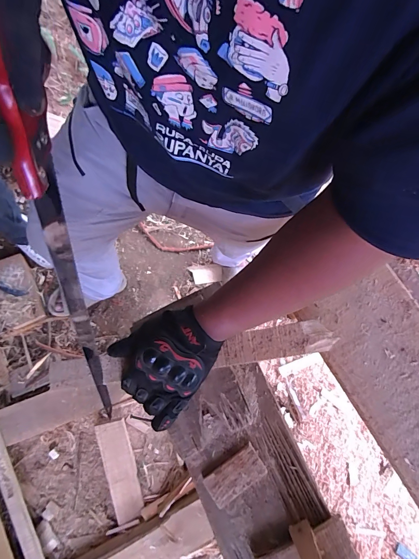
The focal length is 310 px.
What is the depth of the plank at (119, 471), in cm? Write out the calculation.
Edges: (109, 422), (133, 519)
Actual size ≈ 32.7 cm
Size in pixels = √((133 − 109)² + (519 − 422)²) = 100 px
Distance from the camera = focal length × actual size / size in pixels = 310 × 32.7 / 100 = 101.4 cm
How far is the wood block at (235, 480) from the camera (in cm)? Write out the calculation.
Edges: (211, 497), (260, 458)
Actual size ≈ 8.7 cm
Size in pixels = √((260 − 211)² + (497 − 458)²) = 63 px
Distance from the camera = focal length × actual size / size in pixels = 310 × 8.7 / 63 = 42.8 cm
